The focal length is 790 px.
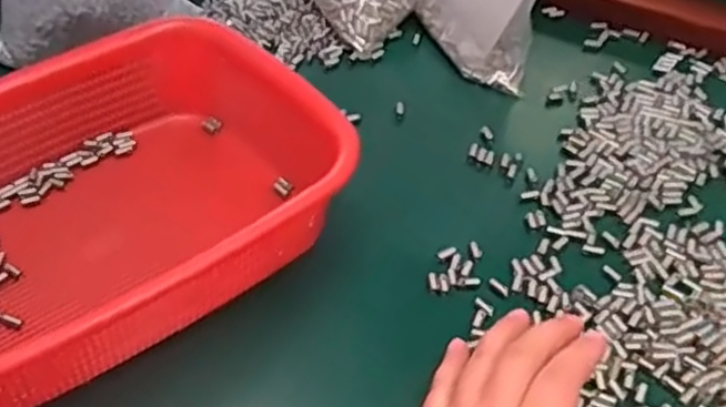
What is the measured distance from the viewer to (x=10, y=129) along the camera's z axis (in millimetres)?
526

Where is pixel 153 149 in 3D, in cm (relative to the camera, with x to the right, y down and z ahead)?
(-14.9, -3.8, 55.1)

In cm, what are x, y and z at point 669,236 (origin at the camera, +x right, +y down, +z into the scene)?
(18.4, 2.3, 51.8)

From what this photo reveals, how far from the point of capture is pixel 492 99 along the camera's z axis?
0.62 m

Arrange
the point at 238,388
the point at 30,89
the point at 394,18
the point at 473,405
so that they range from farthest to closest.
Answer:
the point at 394,18
the point at 30,89
the point at 238,388
the point at 473,405

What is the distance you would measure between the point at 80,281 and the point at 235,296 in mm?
109

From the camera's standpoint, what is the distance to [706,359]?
0.45m

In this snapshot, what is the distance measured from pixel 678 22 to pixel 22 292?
51.8cm

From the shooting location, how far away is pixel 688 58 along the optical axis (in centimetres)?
64.6

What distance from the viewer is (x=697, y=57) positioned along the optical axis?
0.65m

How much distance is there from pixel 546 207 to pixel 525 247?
0.128ft

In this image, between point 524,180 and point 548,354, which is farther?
point 524,180

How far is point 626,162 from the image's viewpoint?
1.847ft

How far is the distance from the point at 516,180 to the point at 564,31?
17.6cm

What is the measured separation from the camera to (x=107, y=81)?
0.56 m

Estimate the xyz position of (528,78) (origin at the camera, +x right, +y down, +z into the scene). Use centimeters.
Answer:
(12.1, -9.2, 63.5)

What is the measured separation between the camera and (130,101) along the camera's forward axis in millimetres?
570

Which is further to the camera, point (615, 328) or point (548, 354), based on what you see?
point (615, 328)

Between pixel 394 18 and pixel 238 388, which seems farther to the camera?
pixel 394 18

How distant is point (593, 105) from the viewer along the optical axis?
0.61m

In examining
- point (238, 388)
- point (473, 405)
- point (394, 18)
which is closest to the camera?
point (473, 405)

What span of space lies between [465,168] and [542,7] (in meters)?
0.18

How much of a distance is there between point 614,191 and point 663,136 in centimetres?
6.7
